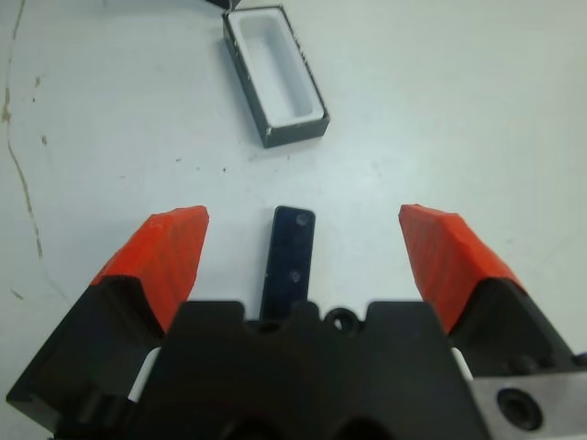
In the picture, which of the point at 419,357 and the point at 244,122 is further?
the point at 244,122

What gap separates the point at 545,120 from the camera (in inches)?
10.16

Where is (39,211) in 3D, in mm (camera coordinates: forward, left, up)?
(165, 161, 16)

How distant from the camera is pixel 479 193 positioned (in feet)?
0.74

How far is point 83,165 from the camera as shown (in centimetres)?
17.5

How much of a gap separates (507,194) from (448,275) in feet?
0.64

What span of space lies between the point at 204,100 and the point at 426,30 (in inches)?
8.69

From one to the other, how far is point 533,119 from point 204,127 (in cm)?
29.7

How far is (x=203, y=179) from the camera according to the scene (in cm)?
18.7

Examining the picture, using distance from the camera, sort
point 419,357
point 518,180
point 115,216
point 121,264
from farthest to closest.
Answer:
point 518,180 > point 115,216 > point 121,264 > point 419,357

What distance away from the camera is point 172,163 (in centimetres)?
18.6

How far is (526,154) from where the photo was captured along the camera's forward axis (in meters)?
0.24

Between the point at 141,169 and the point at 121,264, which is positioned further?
the point at 141,169

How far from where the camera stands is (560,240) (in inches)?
9.00

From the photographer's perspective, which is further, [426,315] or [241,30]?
[241,30]

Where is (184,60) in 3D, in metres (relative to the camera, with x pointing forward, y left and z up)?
(0.206, 0.089, 0.134)

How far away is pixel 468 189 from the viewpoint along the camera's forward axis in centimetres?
22.3

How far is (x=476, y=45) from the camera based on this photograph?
0.27 meters

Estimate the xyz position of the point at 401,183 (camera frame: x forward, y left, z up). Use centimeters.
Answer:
(21.4, -7.7, 4.2)

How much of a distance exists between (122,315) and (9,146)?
0.620 ft

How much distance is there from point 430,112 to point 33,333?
319mm

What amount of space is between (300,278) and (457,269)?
0.10 meters

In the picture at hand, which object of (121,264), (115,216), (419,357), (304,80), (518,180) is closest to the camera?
(419,357)
